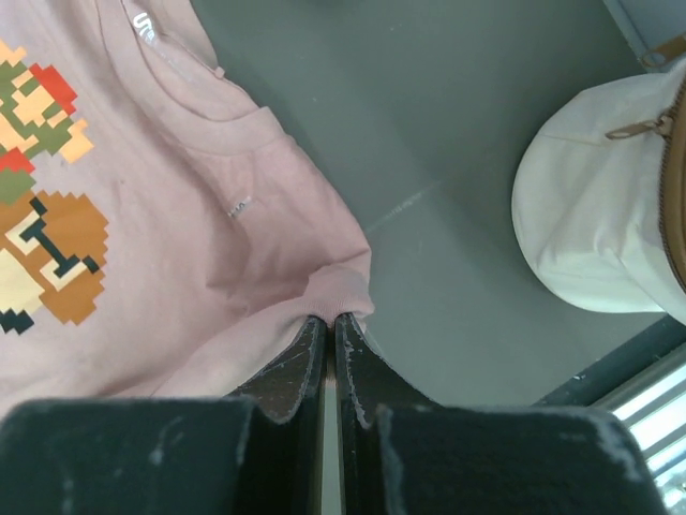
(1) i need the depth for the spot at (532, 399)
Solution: That's 0.319m.
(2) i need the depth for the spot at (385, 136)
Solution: That's 0.300m.
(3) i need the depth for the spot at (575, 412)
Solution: That's 0.034m.
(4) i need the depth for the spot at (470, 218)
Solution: That's 0.306m.
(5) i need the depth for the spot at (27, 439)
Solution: That's 0.032m.
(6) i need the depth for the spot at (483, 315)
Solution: That's 0.313m.
